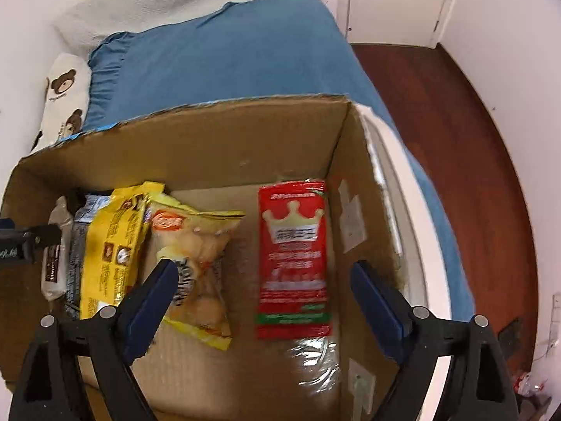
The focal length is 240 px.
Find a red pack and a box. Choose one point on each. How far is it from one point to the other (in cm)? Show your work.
Red pack: pixel (291, 208), depth ≈ 20.4 cm
Box: pixel (212, 154), depth ≈ 17.6 cm
Difference in the image plane ≈ 7.5 cm
Depth difference = 20.4 - 17.6 = 2.8 cm
Straight-line distance = √(difference in the image plane² + depth difference²) = √(7.5² + 2.8²) = 8.0 cm
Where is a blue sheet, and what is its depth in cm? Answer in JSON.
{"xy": [285, 44], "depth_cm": 76.2}
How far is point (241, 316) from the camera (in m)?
0.179
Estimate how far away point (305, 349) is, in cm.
16.2
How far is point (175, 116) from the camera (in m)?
0.138
